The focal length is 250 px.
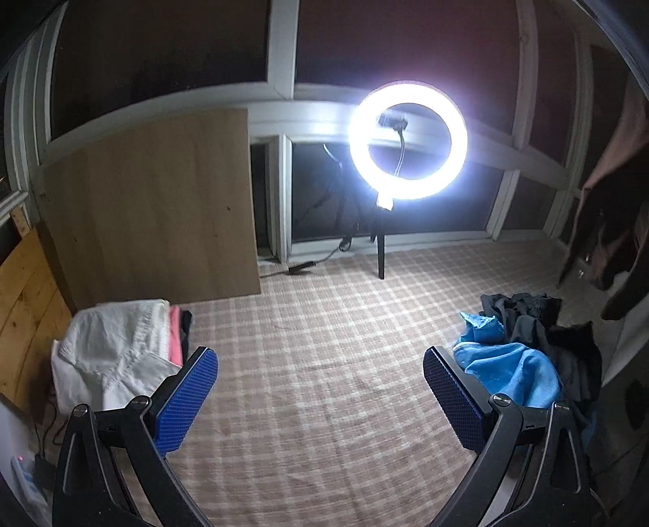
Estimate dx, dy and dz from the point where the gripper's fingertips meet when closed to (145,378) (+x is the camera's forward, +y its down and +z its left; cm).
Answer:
(12.6, 11.0, 24.3)

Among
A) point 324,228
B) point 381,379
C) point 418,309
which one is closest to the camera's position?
point 381,379

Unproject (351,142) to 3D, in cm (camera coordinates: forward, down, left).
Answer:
(45.1, -26.2, -5.6)

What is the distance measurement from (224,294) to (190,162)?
29.7 cm

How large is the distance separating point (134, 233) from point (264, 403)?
1.400 feet

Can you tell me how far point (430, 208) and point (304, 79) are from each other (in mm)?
574

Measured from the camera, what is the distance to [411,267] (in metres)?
0.690

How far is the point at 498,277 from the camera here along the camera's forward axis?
68.4cm

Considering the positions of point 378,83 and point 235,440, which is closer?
point 235,440

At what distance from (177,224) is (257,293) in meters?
0.237

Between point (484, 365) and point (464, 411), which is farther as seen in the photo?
point (484, 365)

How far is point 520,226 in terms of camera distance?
100.8 centimetres

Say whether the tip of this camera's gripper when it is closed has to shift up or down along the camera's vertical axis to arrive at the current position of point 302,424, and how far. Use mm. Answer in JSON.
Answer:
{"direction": "down", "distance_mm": 197}

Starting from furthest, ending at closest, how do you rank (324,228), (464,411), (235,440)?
(324,228), (235,440), (464,411)

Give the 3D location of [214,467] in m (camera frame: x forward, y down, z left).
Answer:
(0.257, 0.282, 0.159)

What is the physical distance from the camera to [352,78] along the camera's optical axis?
45.5 cm

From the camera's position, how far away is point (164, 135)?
35.4 cm

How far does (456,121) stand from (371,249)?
17.60 inches

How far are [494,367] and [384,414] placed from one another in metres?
0.226

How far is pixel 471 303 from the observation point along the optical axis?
579 millimetres

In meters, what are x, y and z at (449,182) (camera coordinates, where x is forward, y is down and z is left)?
(0.494, -0.207, -0.287)

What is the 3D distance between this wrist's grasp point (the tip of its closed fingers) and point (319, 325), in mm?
378

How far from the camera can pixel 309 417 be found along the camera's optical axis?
1.134 feet

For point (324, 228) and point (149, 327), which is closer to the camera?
point (149, 327)

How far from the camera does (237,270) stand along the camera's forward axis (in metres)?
0.523

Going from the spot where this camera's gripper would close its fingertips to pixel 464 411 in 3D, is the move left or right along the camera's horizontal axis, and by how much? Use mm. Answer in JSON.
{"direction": "right", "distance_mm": 49}

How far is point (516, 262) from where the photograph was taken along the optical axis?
0.782 meters
